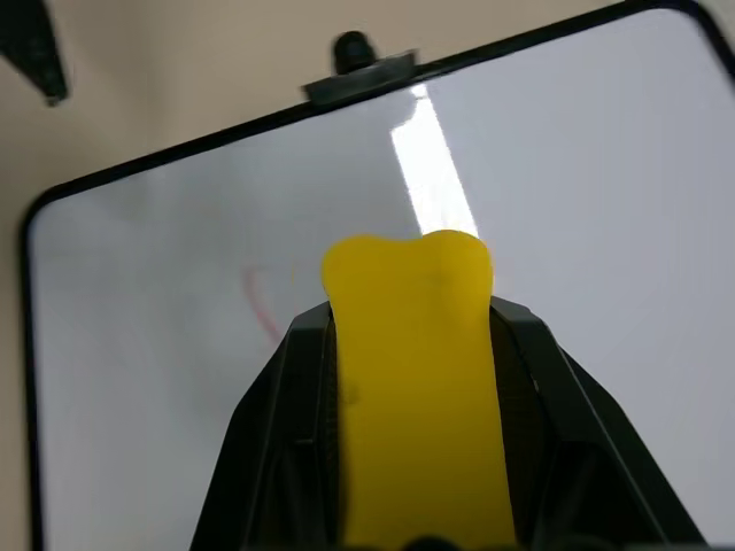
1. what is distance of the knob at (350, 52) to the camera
about 12.5 centimeters
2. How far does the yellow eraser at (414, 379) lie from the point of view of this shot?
about 8.1 centimeters
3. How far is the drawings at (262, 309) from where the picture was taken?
about 11.7 centimeters
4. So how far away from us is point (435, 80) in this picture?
about 12.3 centimeters
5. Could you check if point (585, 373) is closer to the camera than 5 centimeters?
no
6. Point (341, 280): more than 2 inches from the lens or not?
yes
